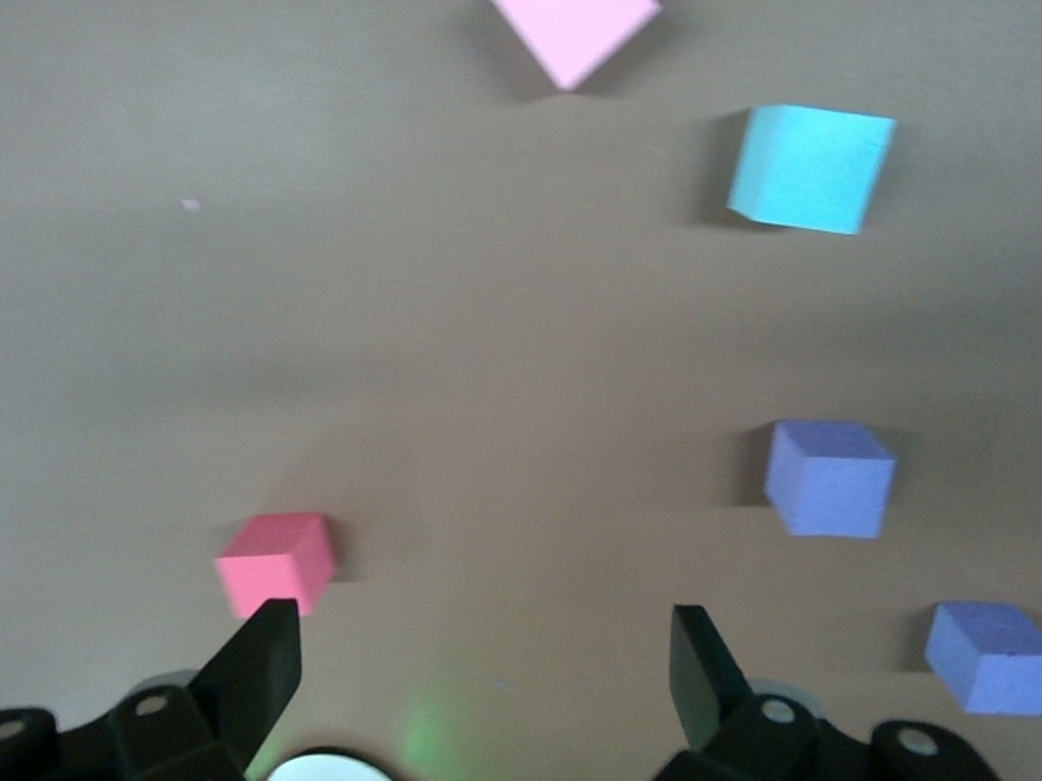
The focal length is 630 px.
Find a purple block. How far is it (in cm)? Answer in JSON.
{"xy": [982, 646], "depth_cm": 48.0}
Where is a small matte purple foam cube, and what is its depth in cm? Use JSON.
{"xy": [831, 471], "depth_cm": 42.0}
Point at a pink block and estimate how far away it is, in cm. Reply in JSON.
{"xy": [280, 557], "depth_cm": 47.3}
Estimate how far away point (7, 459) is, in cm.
52.5
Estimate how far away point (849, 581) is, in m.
0.525
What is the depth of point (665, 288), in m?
0.437
